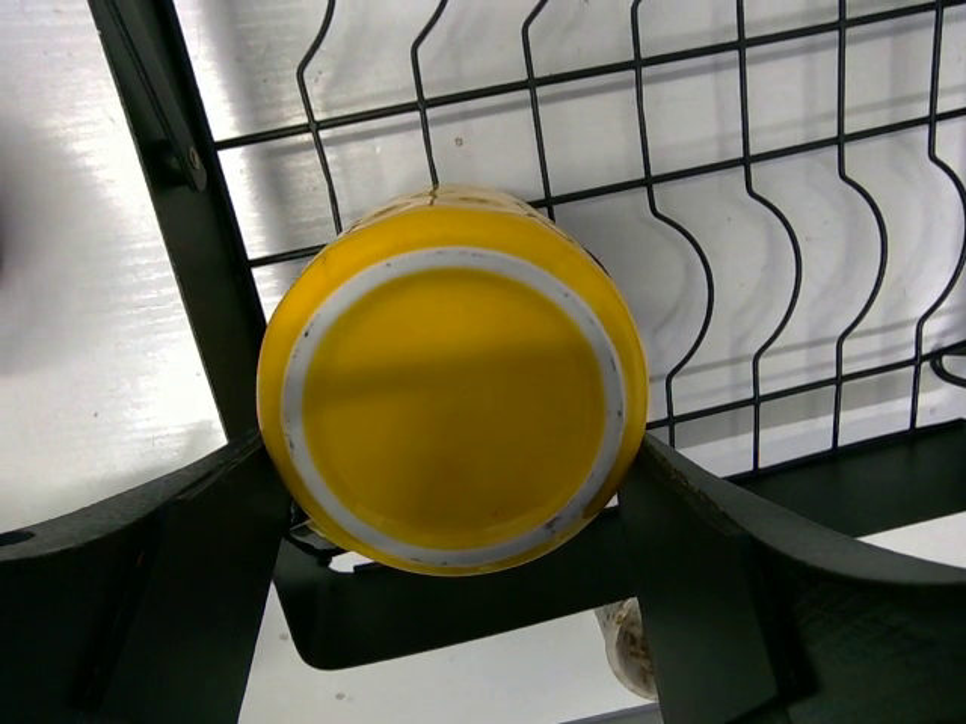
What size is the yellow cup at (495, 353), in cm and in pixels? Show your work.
Real size ≈ 7.8 cm
Edges: (305, 510), (600, 267)
Size in the image = √((600 − 305)² + (510 − 267)²) = 382 px
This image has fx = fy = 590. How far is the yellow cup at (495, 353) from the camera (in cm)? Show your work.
Distance = focal length × real size ÷ size in the image = 590 × 7.8 ÷ 382 = 12.0 cm
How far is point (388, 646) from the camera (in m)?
0.19
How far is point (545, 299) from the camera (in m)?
0.11
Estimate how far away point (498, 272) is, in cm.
10.9
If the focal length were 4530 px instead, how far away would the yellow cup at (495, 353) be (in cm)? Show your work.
Distance = focal length × real size ÷ size in the image = 4530 × 7.8 ÷ 382 = 92.5 cm
